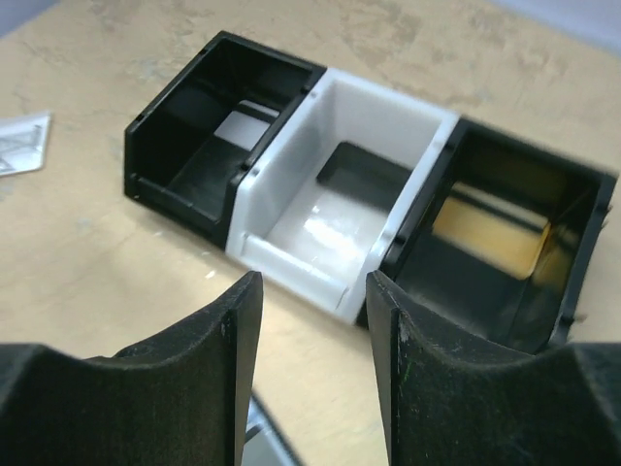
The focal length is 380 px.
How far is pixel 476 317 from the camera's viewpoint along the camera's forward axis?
30.8 cm

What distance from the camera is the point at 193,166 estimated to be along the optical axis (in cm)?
39.4

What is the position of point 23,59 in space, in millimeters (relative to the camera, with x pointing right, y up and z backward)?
(-381, 232, -490)

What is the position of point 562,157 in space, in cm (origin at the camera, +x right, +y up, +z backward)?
(18.1, 5.9, -27.8)

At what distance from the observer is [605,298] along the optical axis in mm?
313

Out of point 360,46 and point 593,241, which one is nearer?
point 593,241

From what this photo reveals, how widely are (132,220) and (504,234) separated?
0.352m

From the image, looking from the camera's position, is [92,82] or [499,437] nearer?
[499,437]

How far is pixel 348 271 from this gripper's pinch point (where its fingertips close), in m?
0.190

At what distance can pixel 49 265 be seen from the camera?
1.185ft

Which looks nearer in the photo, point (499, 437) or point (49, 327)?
point (499, 437)

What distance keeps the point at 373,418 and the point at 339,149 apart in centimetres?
24.8

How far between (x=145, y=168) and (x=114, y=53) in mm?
238

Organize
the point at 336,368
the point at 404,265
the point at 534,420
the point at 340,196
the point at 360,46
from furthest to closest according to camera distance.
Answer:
the point at 360,46 → the point at 340,196 → the point at 404,265 → the point at 336,368 → the point at 534,420

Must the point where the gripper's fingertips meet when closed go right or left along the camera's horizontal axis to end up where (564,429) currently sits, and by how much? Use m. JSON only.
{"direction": "right", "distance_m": 0.025}

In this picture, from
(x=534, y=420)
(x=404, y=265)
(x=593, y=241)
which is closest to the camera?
(x=534, y=420)

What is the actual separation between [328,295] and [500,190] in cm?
18.1

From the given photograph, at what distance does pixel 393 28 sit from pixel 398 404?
1.591ft

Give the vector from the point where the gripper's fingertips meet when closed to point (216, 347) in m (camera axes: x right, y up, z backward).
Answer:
(-0.020, -0.007, 0.068)

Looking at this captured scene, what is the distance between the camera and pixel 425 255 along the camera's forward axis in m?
0.333

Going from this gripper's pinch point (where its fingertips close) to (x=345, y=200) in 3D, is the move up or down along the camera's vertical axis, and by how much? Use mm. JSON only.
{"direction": "up", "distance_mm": 52}

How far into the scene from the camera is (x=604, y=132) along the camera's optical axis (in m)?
0.381

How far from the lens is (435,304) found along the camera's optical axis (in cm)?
31.6

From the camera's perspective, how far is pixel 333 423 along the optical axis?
288mm

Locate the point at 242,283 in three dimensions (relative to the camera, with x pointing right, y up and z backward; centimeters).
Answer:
(-2.5, -1.5, -12.7)

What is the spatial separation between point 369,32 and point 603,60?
0.869 feet

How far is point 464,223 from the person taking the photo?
1.127ft
